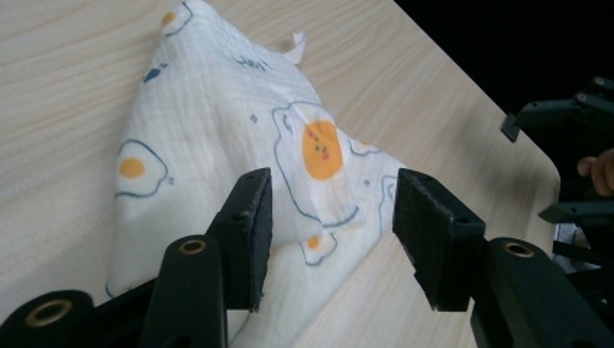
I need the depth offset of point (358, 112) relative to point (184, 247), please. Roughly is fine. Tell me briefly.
Something like 189 mm.
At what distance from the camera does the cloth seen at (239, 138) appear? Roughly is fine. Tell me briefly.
That's 151 mm.
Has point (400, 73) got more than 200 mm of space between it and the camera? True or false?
true
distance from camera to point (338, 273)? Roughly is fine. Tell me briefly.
Approximately 166 mm.
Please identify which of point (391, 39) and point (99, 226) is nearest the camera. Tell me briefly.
Point (99, 226) sits closer.
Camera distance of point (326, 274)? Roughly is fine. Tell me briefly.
161 mm from the camera.
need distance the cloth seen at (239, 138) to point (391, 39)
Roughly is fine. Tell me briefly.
Just about 260 mm.
